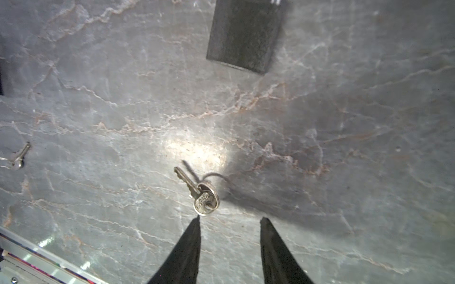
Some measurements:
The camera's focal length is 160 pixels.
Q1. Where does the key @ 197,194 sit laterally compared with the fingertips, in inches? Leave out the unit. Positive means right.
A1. -0.9

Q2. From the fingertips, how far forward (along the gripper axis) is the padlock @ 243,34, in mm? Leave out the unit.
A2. 28

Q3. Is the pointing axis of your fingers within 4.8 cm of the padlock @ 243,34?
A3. nope

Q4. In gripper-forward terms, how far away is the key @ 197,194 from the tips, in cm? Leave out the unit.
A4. 2.6

